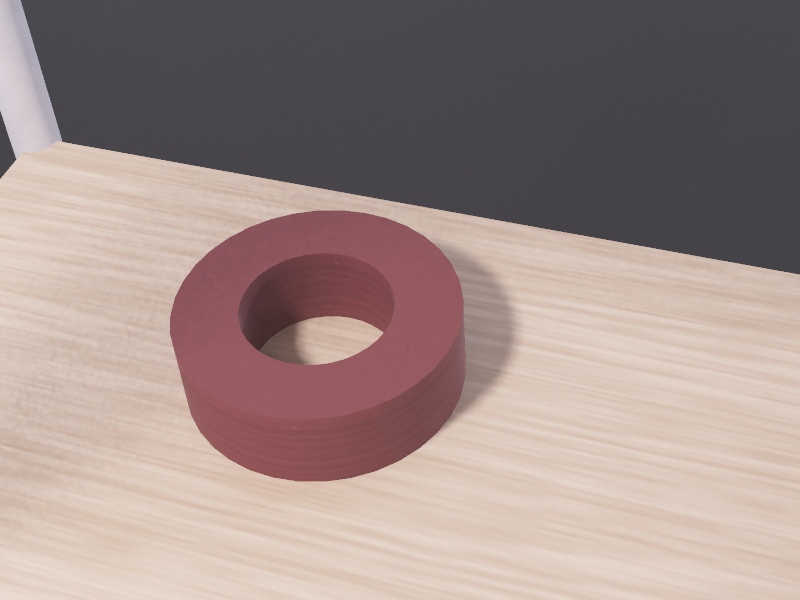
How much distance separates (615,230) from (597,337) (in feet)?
1.64

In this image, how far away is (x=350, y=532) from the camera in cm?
26.0

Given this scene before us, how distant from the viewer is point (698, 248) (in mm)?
767

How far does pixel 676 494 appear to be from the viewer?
261 millimetres

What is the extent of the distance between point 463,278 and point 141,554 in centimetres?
9.6

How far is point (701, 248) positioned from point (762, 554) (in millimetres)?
532

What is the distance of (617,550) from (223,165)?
2.052ft

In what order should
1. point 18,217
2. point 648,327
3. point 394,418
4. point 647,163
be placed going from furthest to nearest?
point 647,163
point 18,217
point 648,327
point 394,418

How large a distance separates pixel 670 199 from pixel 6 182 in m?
0.53

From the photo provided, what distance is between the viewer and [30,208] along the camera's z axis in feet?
1.10

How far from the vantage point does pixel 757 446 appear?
0.27 metres

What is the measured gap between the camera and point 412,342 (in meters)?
0.27

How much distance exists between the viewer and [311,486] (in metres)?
0.27

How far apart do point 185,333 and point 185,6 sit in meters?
0.75

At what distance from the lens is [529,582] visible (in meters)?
0.25

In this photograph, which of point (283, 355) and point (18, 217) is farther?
point (18, 217)

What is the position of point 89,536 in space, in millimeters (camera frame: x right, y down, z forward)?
(-60, 46, 263)

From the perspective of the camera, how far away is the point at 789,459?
26.6cm

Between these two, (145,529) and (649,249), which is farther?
(649,249)

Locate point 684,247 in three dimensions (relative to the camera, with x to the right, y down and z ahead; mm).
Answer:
(161, -30, 769)

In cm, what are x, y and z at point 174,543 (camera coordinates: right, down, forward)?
(-4.3, 4.7, 26.0)

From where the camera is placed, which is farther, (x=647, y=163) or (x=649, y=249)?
(x=647, y=163)

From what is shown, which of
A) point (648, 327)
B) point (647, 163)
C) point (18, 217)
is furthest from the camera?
point (647, 163)
